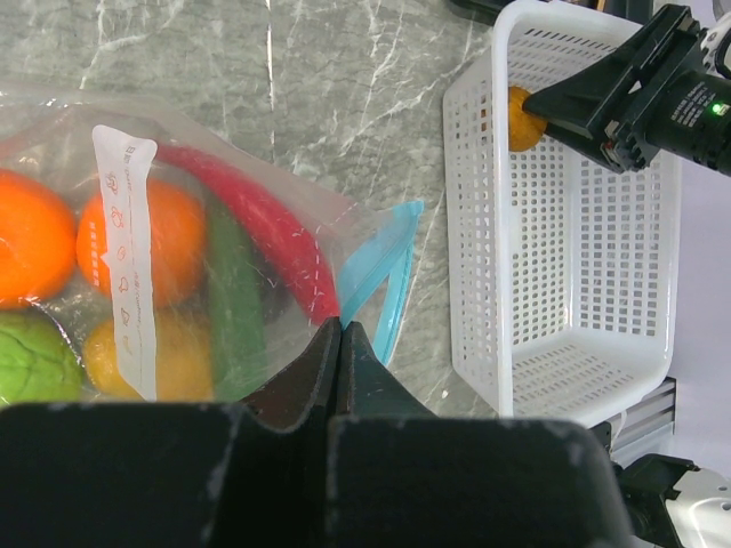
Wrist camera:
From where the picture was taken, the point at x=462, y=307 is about 407 mm away.
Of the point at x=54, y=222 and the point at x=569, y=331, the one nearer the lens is the point at x=54, y=222.
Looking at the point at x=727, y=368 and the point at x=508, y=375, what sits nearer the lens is the point at x=508, y=375.
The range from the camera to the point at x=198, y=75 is 306 mm.
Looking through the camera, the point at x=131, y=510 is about 29 mm away.
